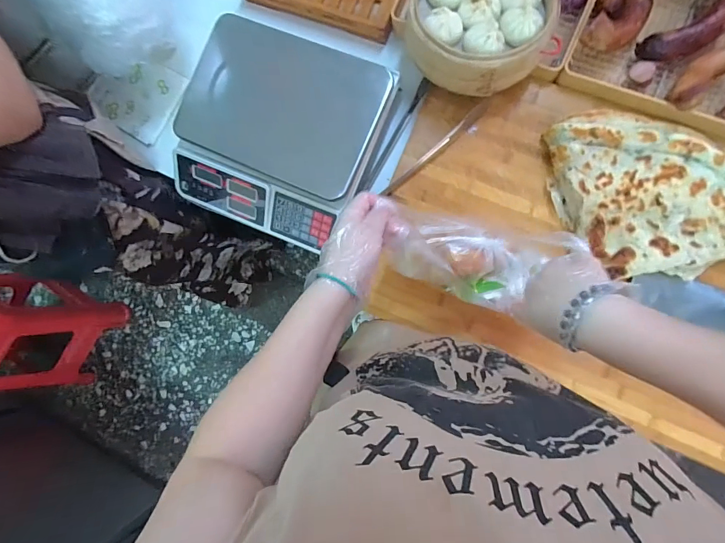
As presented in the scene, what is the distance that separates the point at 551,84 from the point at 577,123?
0.108 meters

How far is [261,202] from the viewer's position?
2.132 ft

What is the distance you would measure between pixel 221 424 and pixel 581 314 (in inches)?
13.15

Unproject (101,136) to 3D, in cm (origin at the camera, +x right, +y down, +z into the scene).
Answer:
(-43.0, -22.3, 62.3)

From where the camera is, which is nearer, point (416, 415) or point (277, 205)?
point (416, 415)

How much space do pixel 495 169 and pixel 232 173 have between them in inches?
17.68

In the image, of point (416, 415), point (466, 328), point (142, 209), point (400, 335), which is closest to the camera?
point (416, 415)

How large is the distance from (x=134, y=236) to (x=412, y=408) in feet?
2.251

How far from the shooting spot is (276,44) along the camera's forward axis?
0.642 m

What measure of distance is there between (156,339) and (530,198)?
149.8 cm

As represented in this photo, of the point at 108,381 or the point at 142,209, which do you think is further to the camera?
the point at 108,381

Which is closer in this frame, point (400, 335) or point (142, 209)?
point (400, 335)

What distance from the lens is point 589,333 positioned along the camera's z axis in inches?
13.24

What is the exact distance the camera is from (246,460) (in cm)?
31.2

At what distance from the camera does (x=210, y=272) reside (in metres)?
1.061

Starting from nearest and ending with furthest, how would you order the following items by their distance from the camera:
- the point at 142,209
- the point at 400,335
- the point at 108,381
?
the point at 400,335
the point at 142,209
the point at 108,381

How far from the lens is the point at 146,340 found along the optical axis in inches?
60.60

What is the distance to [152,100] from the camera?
2.460ft

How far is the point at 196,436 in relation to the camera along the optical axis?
31.9 centimetres

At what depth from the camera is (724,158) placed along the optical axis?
555mm

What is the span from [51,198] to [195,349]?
1.061 metres

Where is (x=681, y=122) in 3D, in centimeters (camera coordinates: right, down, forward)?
(48.4, -22.6, 56.6)

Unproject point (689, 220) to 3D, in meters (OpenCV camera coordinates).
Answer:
(0.489, -0.076, 0.557)
